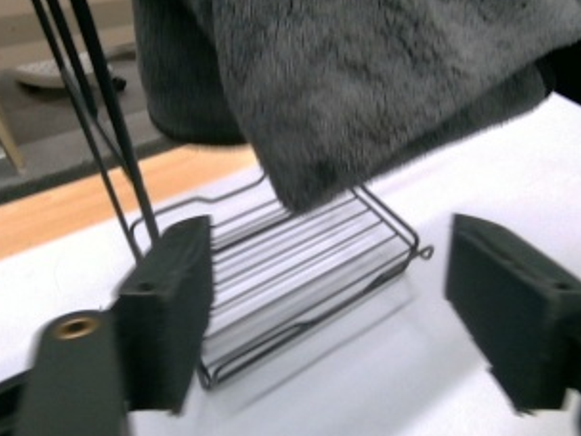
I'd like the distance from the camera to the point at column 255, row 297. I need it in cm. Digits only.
33.8
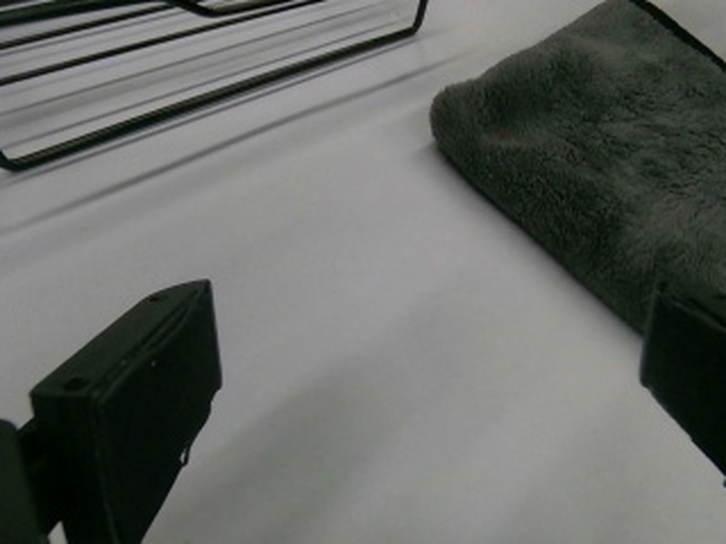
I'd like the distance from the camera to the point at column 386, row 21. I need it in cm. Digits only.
25.8
